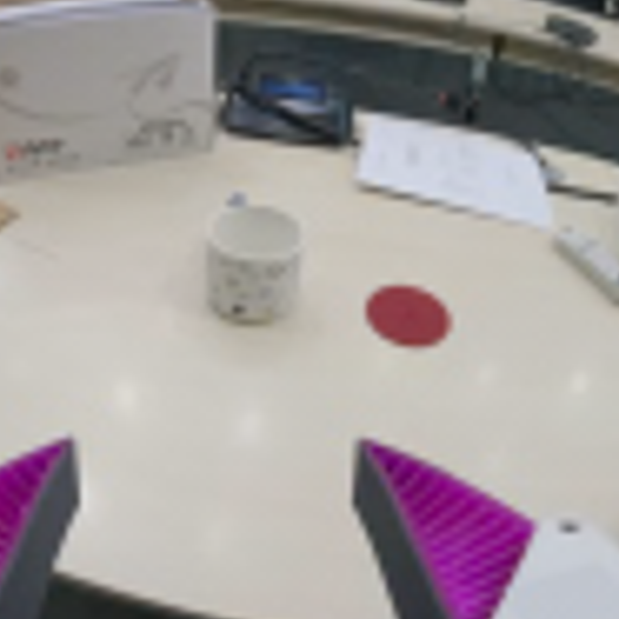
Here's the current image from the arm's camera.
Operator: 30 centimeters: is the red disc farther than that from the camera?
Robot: Yes
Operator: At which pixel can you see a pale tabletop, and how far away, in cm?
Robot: 109,356, 51.0 centimeters
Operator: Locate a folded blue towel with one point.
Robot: I can't find the folded blue towel in this picture.
